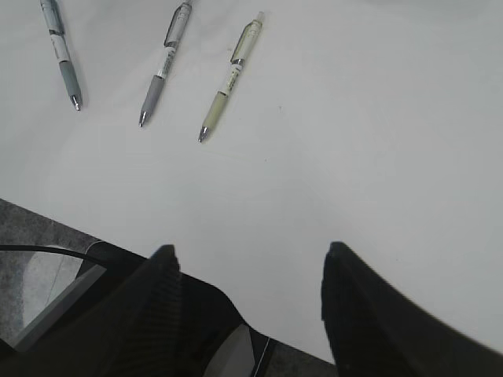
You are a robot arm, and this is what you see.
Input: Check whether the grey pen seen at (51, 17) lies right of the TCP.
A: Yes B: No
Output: B: No
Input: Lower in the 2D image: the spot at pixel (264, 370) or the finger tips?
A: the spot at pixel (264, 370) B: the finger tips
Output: A: the spot at pixel (264, 370)
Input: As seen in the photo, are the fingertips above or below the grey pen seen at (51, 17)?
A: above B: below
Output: B: below
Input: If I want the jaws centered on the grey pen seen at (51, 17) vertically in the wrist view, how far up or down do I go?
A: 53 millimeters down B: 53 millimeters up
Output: B: 53 millimeters up
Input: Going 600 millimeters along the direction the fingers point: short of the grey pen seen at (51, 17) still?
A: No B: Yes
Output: A: No
